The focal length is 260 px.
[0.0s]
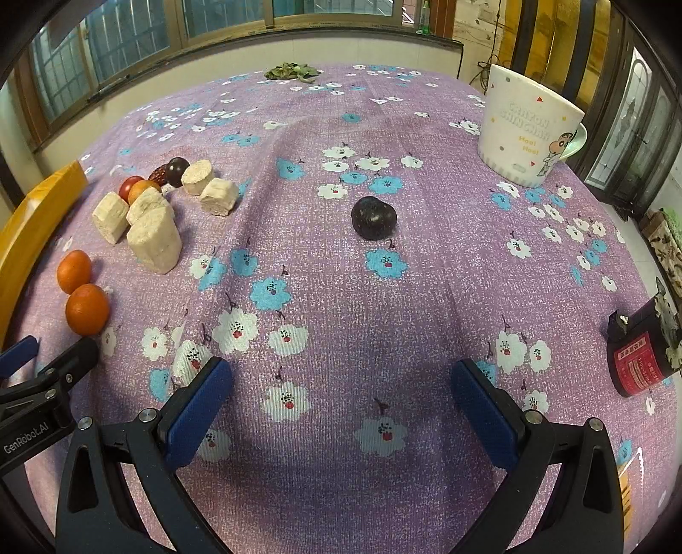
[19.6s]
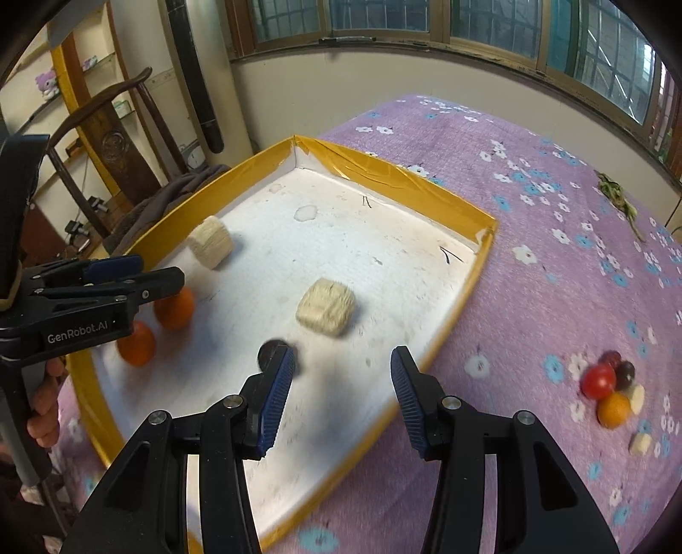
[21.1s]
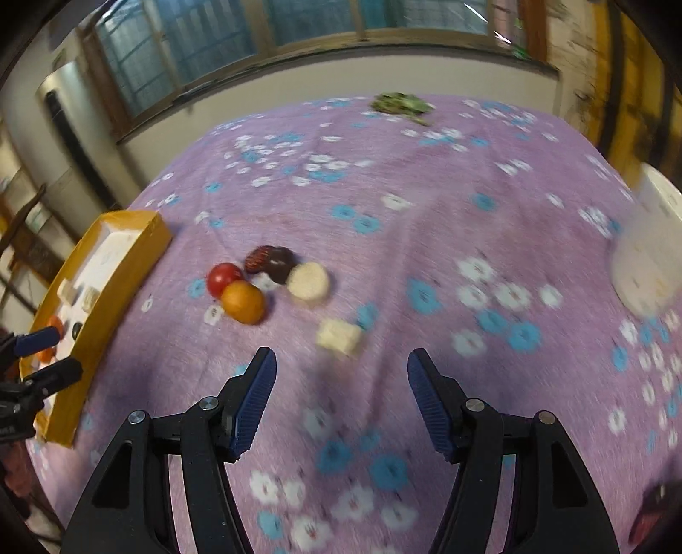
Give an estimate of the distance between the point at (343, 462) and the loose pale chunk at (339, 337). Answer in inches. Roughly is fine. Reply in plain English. The real-world distance between the point at (343, 462) and the loose pale chunk at (339, 337) is approximately 3 inches.
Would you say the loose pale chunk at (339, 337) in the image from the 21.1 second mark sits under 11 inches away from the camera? Yes
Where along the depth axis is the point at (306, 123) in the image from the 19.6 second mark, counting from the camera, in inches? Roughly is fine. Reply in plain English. From where the picture was taken, the point at (306, 123) in the image from the 19.6 second mark is about 56 inches away.
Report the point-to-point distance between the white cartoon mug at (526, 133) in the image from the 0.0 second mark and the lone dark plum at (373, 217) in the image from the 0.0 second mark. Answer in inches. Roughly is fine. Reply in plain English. The Euclidean distance from the white cartoon mug at (526, 133) in the image from the 0.0 second mark to the lone dark plum at (373, 217) in the image from the 0.0 second mark measures 7 inches.
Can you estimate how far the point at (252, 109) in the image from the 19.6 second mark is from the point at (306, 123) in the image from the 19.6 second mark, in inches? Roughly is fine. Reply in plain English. The vector from the point at (306, 123) in the image from the 19.6 second mark to the point at (252, 109) in the image from the 19.6 second mark has a length of 19 inches.
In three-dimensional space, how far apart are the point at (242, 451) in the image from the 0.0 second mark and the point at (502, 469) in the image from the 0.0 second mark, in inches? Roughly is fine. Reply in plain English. Straight-line distance, the point at (242, 451) in the image from the 0.0 second mark to the point at (502, 469) in the image from the 0.0 second mark: 5 inches.
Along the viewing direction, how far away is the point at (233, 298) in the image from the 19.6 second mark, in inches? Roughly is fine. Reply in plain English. The camera depth at the point at (233, 298) in the image from the 19.6 second mark is 7 inches.
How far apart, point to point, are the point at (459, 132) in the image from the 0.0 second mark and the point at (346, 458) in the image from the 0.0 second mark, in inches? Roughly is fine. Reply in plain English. The point at (346, 458) in the image from the 0.0 second mark lies at a distance from the point at (459, 132) in the image from the 0.0 second mark of about 13 inches.
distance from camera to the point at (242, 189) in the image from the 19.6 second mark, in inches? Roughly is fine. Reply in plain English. The camera depth at the point at (242, 189) in the image from the 19.6 second mark is 10 inches.
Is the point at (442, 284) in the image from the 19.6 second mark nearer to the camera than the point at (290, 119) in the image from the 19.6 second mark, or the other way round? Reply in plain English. When the point at (290, 119) in the image from the 19.6 second mark and the point at (442, 284) in the image from the 19.6 second mark are compared by distance to the camera, the closer is the point at (442, 284) in the image from the 19.6 second mark.
